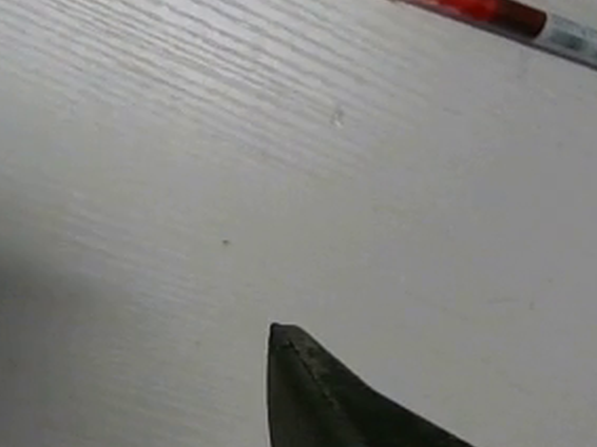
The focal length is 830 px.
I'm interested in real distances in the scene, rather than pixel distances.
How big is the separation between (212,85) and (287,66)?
0.024 meters

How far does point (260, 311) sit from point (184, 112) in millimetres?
67

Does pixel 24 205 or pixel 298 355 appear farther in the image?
pixel 24 205

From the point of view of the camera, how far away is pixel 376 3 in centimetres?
26.0

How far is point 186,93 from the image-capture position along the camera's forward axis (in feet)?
0.800

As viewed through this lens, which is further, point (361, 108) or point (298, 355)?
point (361, 108)

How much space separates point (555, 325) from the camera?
0.303 metres

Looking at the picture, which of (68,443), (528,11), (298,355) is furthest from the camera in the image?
(528,11)

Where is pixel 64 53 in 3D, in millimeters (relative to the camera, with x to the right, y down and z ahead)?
(-66, -48, 229)

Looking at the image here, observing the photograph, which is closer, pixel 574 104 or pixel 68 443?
pixel 68 443

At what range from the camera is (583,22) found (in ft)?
0.938

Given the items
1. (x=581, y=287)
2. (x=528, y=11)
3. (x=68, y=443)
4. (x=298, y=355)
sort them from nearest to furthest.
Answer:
(x=298, y=355) → (x=68, y=443) → (x=528, y=11) → (x=581, y=287)

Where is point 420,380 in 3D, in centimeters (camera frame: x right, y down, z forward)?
(4.0, 5.3, 28.9)

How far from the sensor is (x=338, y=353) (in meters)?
0.276

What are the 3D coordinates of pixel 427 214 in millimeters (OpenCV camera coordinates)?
(40, -3, 278)

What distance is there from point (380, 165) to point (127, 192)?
81 millimetres

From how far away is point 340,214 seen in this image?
26.8 cm

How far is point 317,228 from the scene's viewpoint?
0.872ft

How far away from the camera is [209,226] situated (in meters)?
0.253

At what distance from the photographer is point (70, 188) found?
23.6cm

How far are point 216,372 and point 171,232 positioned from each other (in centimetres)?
4.8

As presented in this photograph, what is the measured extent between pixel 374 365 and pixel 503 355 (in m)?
0.047

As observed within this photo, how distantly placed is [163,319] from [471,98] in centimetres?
12.0
